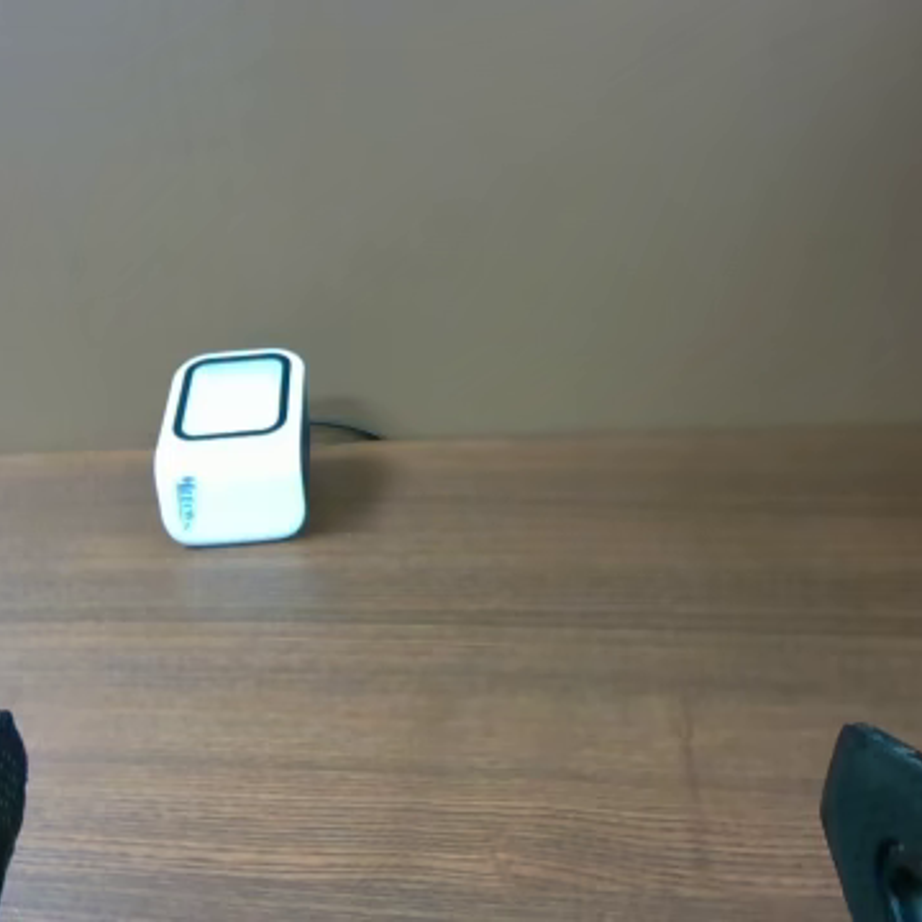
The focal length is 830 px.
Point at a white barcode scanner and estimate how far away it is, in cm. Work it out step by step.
Pixel: (231, 452)
Endpoints: (157, 446), (306, 446)
Size in the image = 306 - 157 = 149 px
Actual size ≈ 9.2 cm
Depth = focal length × actual size / size in the image = 830 × 9.2 / 149 = 51.2 cm
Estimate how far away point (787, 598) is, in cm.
42.8
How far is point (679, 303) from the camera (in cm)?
58.1
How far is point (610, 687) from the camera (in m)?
0.377
